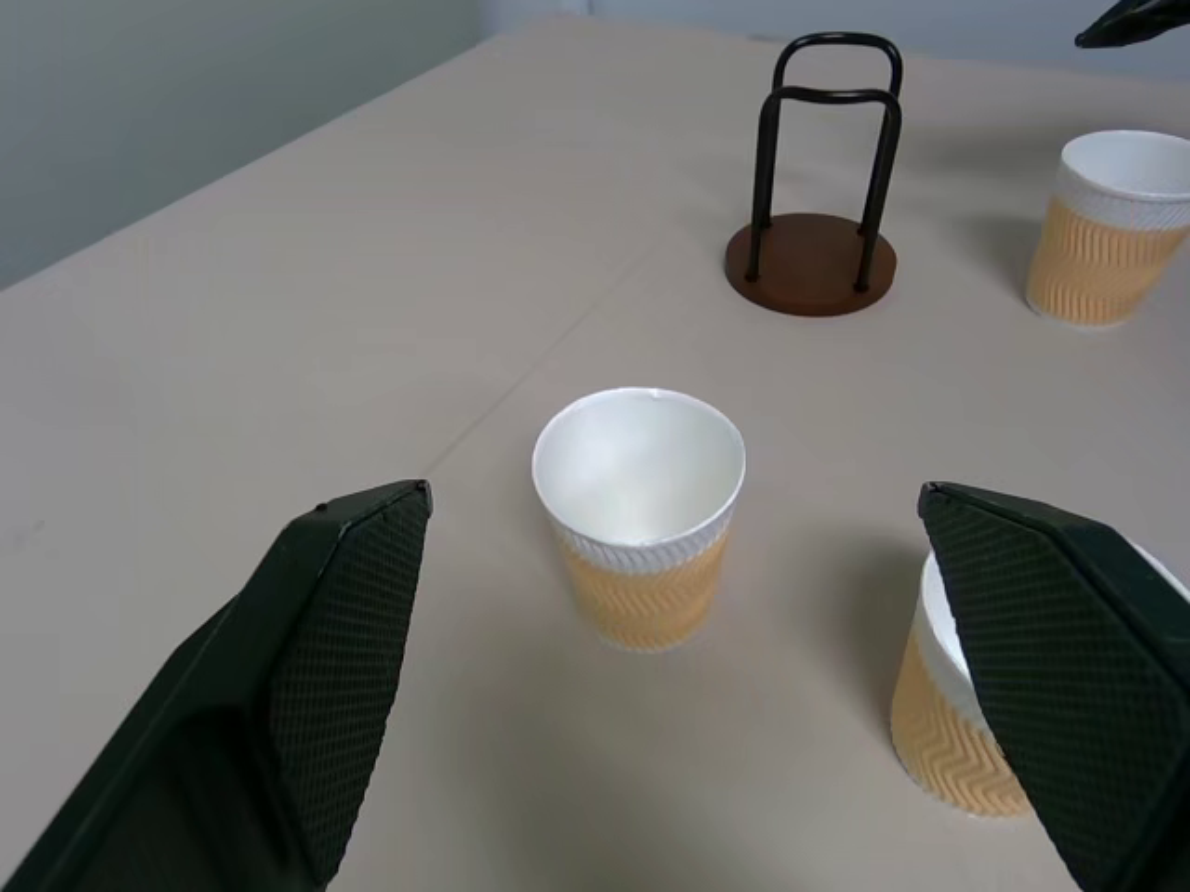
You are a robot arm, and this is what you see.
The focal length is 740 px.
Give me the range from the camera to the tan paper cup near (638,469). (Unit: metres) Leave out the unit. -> 0.276
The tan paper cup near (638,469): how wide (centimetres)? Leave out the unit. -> 6.4
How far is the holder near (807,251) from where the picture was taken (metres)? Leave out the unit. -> 0.448
